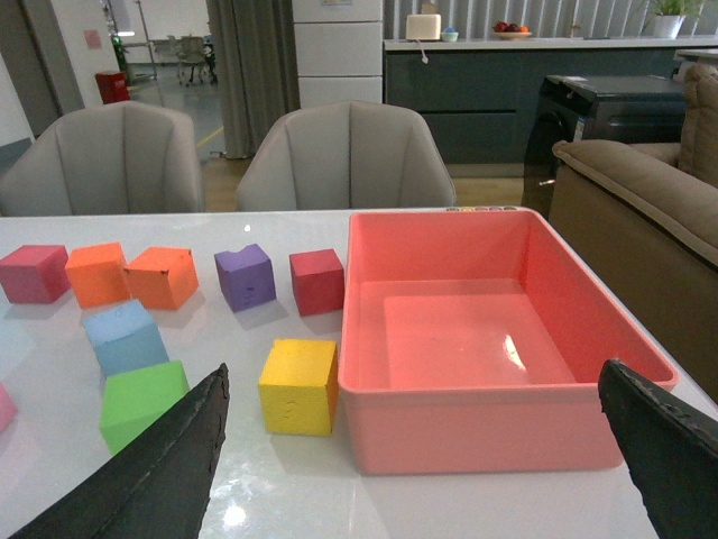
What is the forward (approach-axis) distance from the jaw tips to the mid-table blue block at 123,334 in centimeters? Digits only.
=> 27.2
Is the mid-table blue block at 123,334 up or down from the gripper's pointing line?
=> down
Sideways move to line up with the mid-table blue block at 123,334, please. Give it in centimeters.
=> 24.1 left
